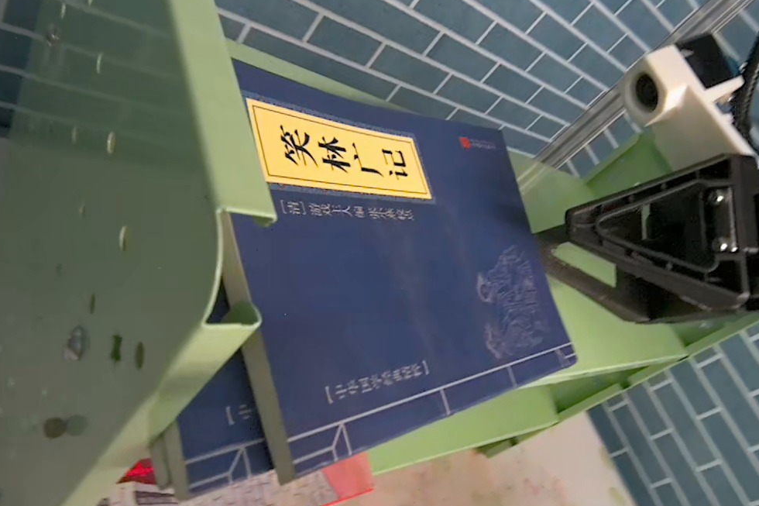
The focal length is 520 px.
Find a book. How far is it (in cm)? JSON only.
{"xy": [395, 283], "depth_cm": 20.0}
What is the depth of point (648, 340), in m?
0.436
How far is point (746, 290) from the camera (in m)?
0.216
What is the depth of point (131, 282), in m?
0.128
